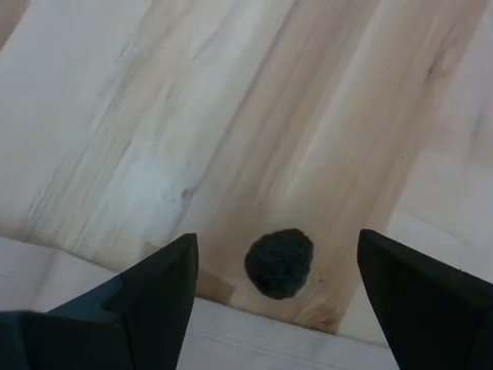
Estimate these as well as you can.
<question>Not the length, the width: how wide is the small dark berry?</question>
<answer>Around 2.4 centimeters</answer>
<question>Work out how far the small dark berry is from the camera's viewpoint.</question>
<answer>Around 11.8 centimeters</answer>
